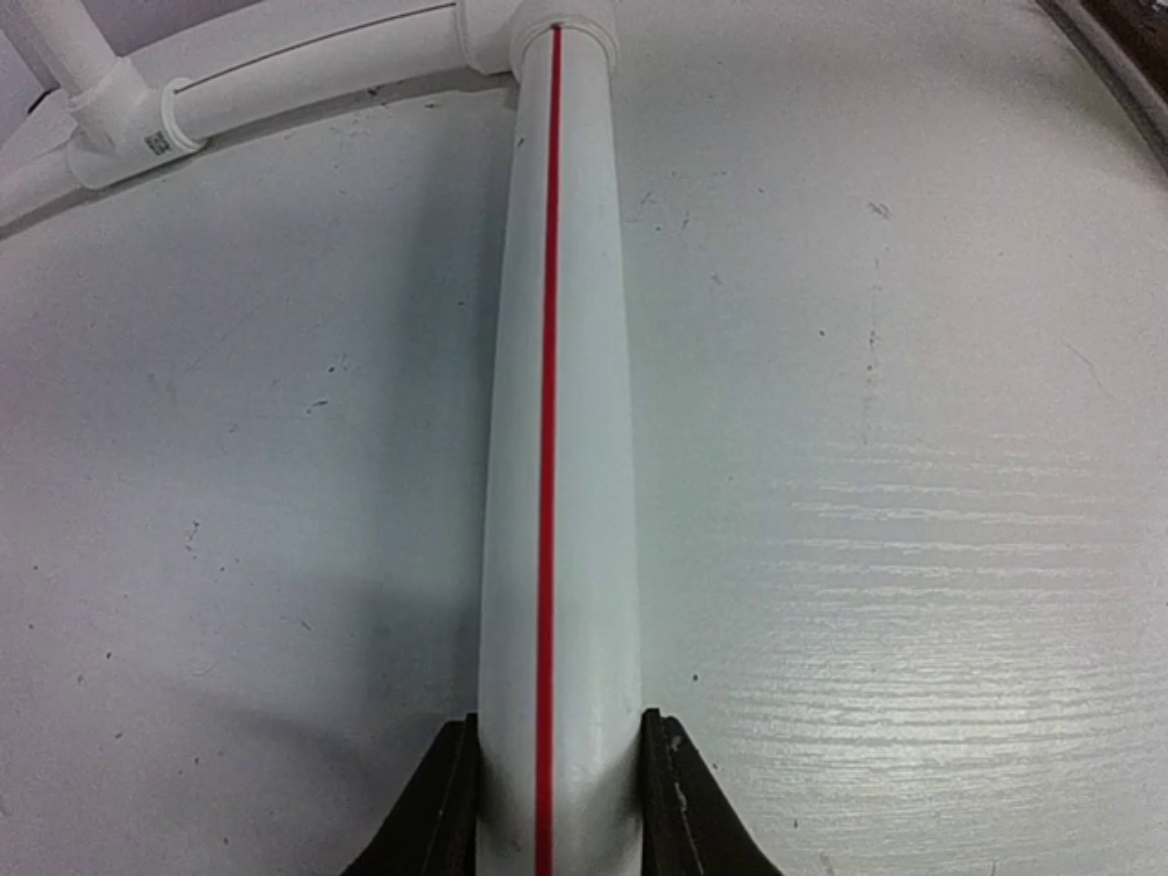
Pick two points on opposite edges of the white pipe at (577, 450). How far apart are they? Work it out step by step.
Physical span ≈ 2.3 cm
Opposite edges: (492, 450), (631, 451)
Span in the image = √((631 - 492)² + (451 - 450)²) = 139 px
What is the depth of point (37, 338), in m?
0.181
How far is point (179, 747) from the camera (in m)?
0.106
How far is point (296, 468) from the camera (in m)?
0.134
